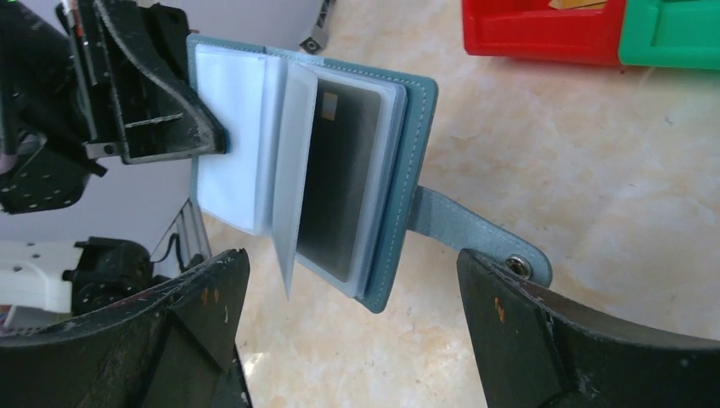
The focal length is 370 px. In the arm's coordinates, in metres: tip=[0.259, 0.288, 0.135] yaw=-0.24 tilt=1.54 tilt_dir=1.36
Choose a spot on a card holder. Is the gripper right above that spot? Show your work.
Card holder: at (255, 87)
Going straight down, the gripper lands at: (377, 272)
Offset right in the image ≈ -0.024 m
Offset up in the image ≈ 0.088 m
Image right, in the arm's axes = (cos(yaw), sin(yaw)) = (cos(-0.24), sin(-0.24)) = (0.971, -0.238)
Image up, in the arm's axes = (-sin(yaw), cos(yaw)) = (0.238, 0.971)
Move = offset right * image right + offset up * image up = -0.024 * (0.971, -0.238) + 0.088 * (0.238, 0.971) = (-0.002, 0.091) m
Goal = tip + move = (0.259, 0.288) + (-0.002, 0.091) = (0.257, 0.379) m
Distance to move = sqrt((-0.002)^2 + 0.091^2) = 0.091 m
Lined up (within 0.02 m)? 0.091 >= 0.02, so no
